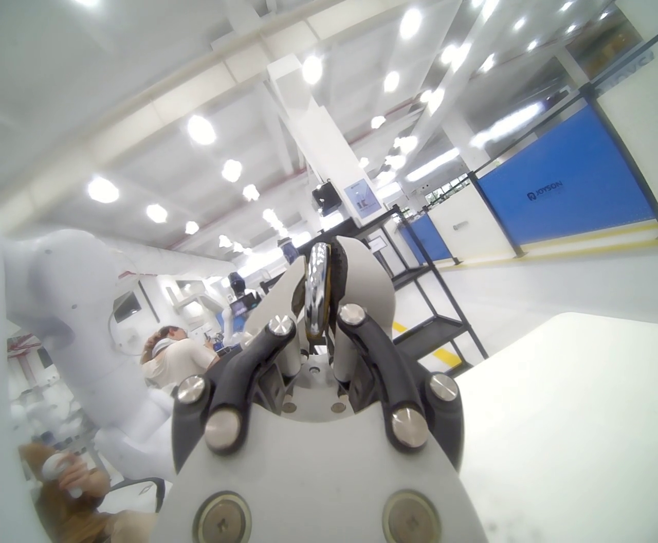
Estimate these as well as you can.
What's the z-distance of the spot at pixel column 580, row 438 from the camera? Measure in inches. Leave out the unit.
11.3
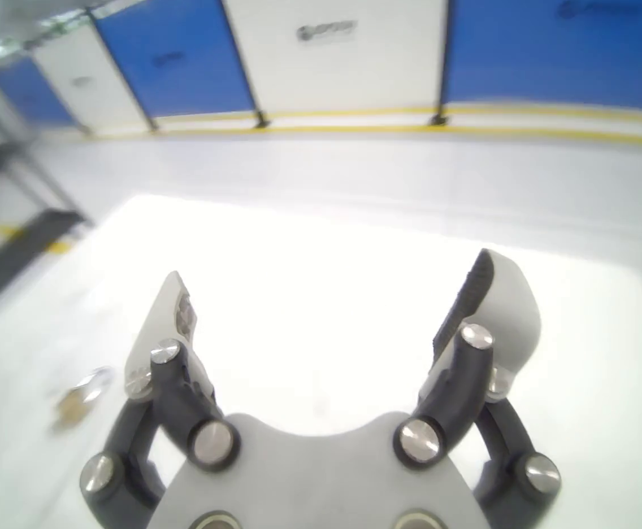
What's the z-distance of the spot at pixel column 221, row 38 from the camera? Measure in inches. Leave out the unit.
74.6
